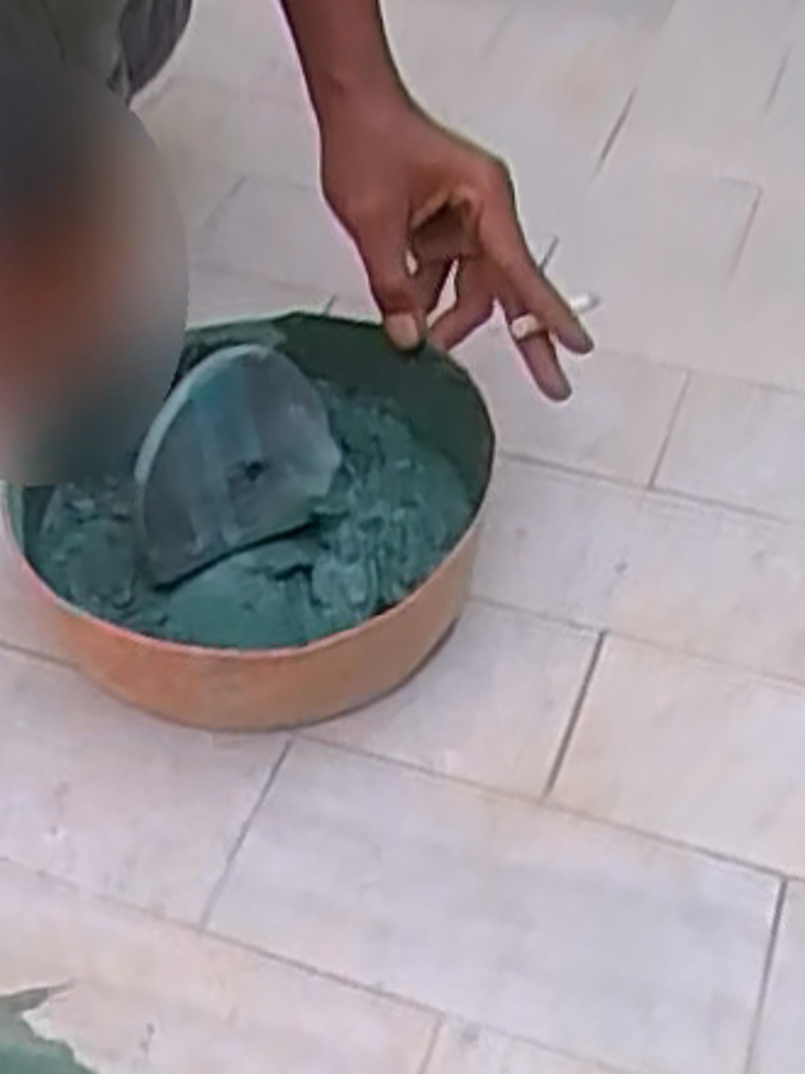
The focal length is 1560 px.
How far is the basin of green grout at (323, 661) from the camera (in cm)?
68.1
